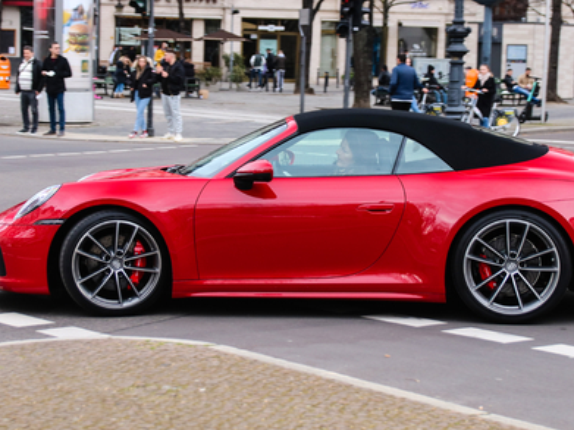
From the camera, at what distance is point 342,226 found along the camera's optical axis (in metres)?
6.57

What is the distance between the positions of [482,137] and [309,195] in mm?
1224

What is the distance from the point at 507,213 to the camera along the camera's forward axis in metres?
6.58

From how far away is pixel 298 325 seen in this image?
260 inches

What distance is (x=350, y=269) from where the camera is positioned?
6.64 metres

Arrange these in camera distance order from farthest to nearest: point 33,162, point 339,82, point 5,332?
point 339,82
point 33,162
point 5,332

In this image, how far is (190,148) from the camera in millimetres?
21198

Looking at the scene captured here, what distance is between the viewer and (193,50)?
58.3m

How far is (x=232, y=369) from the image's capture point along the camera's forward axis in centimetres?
515

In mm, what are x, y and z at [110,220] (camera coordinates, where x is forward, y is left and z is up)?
(6671, 1091, -36)

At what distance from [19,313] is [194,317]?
1138 mm

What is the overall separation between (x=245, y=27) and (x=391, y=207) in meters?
52.6

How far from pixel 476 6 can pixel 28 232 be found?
186ft

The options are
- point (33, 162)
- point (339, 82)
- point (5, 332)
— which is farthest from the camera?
point (339, 82)

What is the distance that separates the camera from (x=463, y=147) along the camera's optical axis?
6.81 m

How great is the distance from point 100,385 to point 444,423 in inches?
60.7

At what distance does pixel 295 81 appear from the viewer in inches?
2276

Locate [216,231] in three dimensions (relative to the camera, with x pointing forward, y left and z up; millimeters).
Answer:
(6606, 432, -99)

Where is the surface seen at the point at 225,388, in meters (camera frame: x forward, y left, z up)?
(4.81, 0.27, -0.77)

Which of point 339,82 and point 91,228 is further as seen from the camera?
point 339,82

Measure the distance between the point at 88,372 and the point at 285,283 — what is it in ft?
6.12

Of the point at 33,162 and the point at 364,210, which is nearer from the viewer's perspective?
the point at 364,210
